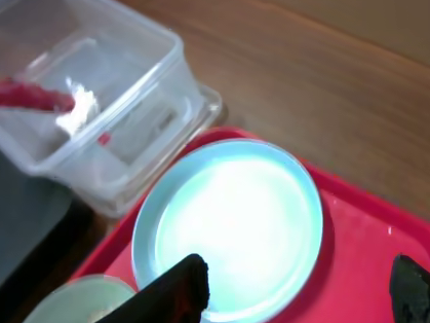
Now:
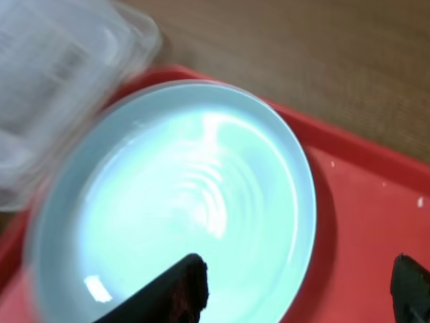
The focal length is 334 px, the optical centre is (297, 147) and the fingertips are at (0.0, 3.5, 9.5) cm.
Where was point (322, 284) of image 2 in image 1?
[322, 282]
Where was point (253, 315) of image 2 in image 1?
[273, 295]
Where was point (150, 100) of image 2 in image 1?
[217, 149]
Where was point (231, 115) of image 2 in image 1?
[271, 164]
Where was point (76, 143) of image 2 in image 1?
[162, 173]
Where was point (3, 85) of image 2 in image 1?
[129, 133]
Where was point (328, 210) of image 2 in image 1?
[330, 232]
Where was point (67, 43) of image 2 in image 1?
[167, 108]
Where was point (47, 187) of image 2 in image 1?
[141, 200]
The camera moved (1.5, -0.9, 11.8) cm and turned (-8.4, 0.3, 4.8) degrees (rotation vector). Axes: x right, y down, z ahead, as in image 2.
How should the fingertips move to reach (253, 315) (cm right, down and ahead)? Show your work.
Match in image 1: (273, 295)
Lens distortion: small
Corrected for the turn = (273, 295) rotated by (8.4, -0.3, -4.8) degrees = (282, 241)
Disparity in y = 241 − 315 = -74 px
Pixels from centre = 241 − 147 = 94 px
Depth = (focal length × move down − pixels from centre × move ahead) / disparity = (334 × (-0.9) − 94 × 11.8) / (-74) = (-300.6 − 1109.2) / (-74) = -1409.8 / (-74) = 19.1 cm
Right of the camera = (x − centre x) × depth / focal length = (253 − 297) × 19.1 / 334 = -2.5 cm
Down from the camera = (y − centre y) × depth / focal length = (315 − 147) × 19.1 / 334 = 9.6 cm
From the fingertips = (right, down, depth) − fingertips = (-2.5, 9.6, 19.1) − (0.0, 3.5, 9.5) = (-2.5, 6.1, 9.6) cm
Between the fingers? no
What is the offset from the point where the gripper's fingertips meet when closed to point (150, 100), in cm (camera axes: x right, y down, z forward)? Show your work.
Match in image 1: (217, 149)
Lens distortion: small
Corrected for the turn = (217, 149) rotated by (8.4, -0.3, -4.8) degrees = (213, 107)
Disparity in x = 213 − 150 = 63 px
Pixels from centre = 213 − 297 = -84 px
Depth = (focal length × move right − pixels from centre × move ahead) / disparity = (334 × 1.5 − (-84) × 11.8) / 63 = (501 − (-991.2)) / 63 = 1492.2 / 63 = 23.7 cm
Right of the camera = (x − centre x) × depth / focal length = (150 − 297) × 23.7 / 334 = -10.4 cm
Down from the camera = (y − centre y) × depth / focal length = (100 − 147) × 23.7 / 334 = -3.3 cm
From the fingertips = (right, down, depth) − fingertips = (-10.4, -3.3, 23.7) − (0.0, 3.5, 9.5) = (-10.4, -6.8, 14.2) cm
Between the fingers? no
